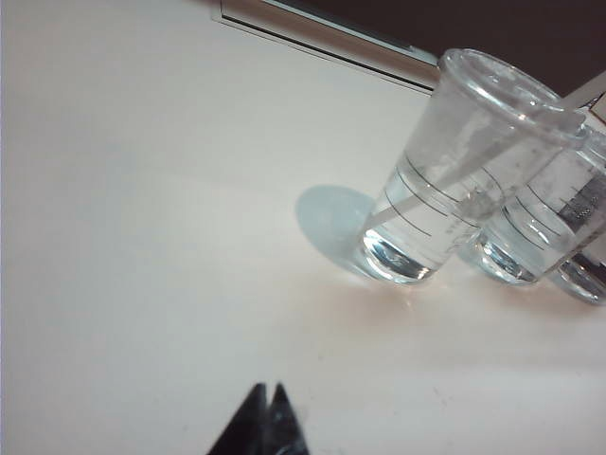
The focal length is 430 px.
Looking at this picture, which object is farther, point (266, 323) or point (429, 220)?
point (429, 220)

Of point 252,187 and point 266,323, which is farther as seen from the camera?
point 252,187

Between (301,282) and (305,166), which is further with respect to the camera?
(305,166)

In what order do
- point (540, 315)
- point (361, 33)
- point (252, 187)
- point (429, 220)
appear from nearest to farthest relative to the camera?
point (429, 220) < point (252, 187) < point (540, 315) < point (361, 33)

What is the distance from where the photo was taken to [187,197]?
0.300 m

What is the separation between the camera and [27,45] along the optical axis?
356 millimetres

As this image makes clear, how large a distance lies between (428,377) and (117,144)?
0.266 meters

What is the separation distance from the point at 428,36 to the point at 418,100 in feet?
0.664

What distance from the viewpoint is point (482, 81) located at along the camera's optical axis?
0.236m

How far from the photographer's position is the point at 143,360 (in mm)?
208

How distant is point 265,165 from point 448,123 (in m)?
0.166

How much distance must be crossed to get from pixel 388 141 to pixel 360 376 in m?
0.317

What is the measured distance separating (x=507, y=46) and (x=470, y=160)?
0.684 m

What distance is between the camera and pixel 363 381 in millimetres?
248

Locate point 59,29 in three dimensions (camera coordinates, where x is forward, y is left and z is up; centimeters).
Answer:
(39.2, 23.0, 18.1)

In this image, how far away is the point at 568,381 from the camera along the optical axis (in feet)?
1.043

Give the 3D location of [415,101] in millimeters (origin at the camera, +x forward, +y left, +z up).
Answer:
(632, -153, 186)

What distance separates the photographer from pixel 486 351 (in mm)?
307

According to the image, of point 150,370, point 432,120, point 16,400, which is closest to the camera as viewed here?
point 16,400

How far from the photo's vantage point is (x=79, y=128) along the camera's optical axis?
0.308m

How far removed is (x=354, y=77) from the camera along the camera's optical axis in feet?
1.994

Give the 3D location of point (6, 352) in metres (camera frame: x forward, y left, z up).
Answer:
(0.187, 0.132, -0.054)

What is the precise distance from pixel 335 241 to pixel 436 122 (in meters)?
0.117
